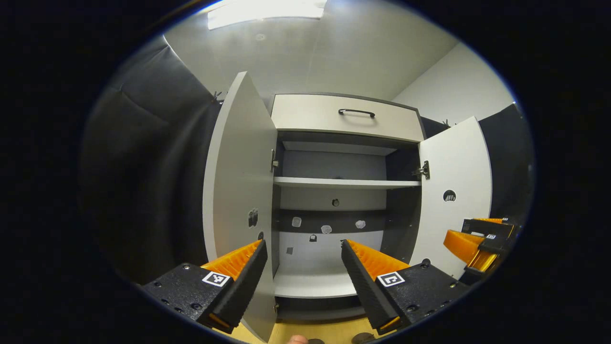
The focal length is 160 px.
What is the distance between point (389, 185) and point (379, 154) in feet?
1.033

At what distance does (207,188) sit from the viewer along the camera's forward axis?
144mm

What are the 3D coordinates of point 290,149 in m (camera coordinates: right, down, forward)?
(-0.071, -0.130, 0.686)

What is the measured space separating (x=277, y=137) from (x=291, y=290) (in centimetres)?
70.9

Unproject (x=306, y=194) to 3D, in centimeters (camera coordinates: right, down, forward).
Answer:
(0.1, 9.9, 66.5)

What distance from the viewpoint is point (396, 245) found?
0.500 metres

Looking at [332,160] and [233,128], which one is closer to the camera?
[233,128]

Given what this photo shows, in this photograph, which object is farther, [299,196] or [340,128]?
[299,196]

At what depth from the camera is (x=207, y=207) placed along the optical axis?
0.140 meters

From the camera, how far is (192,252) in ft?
1.567

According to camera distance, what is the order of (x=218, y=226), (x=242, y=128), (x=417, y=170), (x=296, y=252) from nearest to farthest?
1. (x=218, y=226)
2. (x=242, y=128)
3. (x=417, y=170)
4. (x=296, y=252)

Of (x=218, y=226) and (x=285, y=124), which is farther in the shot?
(x=285, y=124)

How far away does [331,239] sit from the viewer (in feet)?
2.119

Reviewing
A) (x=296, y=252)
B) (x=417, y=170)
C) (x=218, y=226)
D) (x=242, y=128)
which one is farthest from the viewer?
(x=296, y=252)

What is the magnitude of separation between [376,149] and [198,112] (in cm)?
91.5

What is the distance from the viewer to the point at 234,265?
0.297ft

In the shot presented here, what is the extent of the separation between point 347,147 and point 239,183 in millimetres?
504

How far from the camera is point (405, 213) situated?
1.621 ft

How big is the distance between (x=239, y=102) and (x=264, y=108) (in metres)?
0.129

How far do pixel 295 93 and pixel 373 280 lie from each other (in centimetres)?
57.1

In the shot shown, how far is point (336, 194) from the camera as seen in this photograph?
66.4cm

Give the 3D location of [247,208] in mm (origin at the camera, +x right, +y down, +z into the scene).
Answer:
(-102, 66, 245)

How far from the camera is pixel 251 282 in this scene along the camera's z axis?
86 mm
